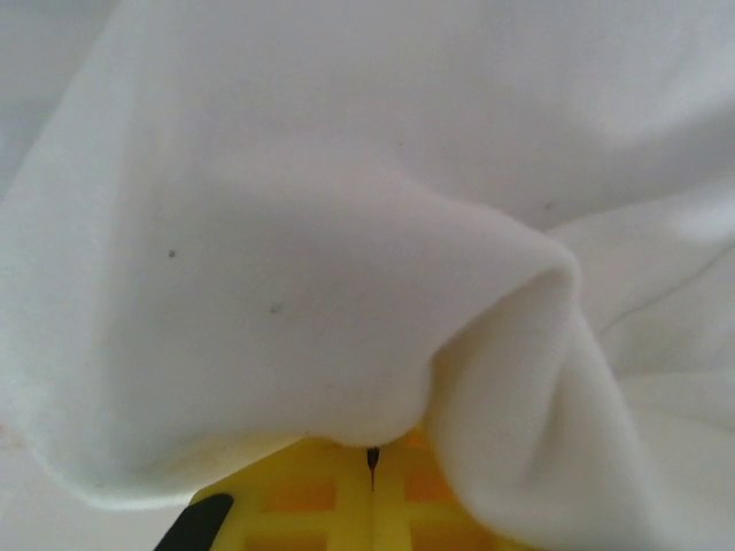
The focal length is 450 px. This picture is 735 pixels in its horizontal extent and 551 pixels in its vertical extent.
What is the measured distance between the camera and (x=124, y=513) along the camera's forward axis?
96mm

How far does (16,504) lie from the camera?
93mm

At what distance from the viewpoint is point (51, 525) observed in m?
0.096

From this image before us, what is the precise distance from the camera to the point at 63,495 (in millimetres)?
93

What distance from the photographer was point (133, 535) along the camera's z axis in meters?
0.100

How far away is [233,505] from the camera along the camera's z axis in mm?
60

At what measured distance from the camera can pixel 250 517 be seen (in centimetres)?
5.8

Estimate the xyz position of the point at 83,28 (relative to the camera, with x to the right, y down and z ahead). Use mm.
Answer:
(-36, -32, 57)

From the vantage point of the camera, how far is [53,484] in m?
0.091

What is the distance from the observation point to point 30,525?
0.096 metres
